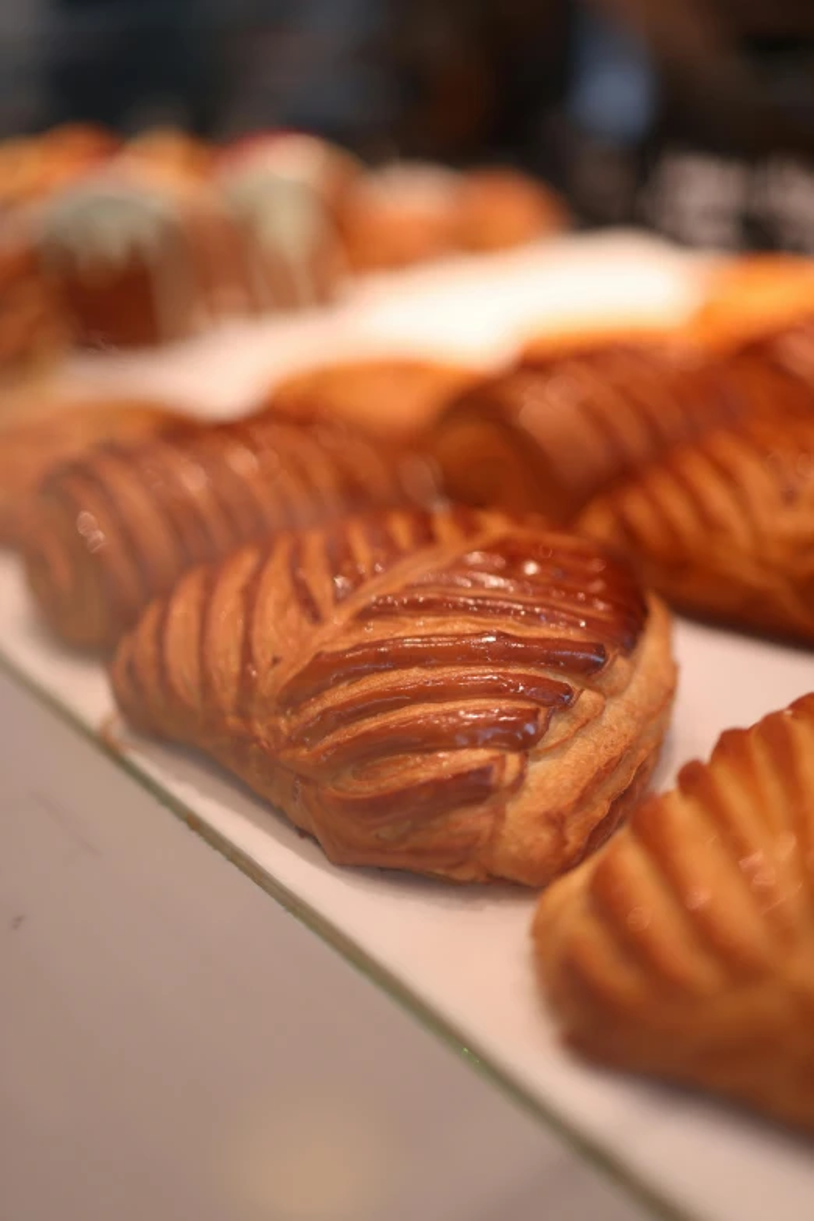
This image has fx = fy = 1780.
What width must the gripper clear to close on the croissant-shaped pastry seen at (417, 686), in centimeters? Number only. 7.4
